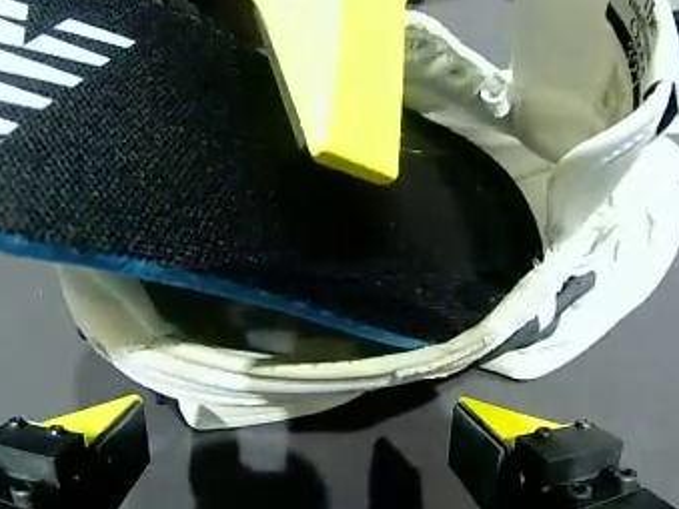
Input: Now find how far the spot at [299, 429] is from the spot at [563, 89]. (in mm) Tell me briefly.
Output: Roughly 169 mm.
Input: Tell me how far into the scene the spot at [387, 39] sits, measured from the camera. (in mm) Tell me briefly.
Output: The spot at [387, 39] sits about 62 mm away.
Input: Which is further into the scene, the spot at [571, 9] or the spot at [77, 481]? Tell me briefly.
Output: The spot at [571, 9] is further away.
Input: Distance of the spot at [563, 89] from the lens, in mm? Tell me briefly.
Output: 115 mm or so.
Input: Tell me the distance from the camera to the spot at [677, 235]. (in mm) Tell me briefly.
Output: It's about 166 mm away.
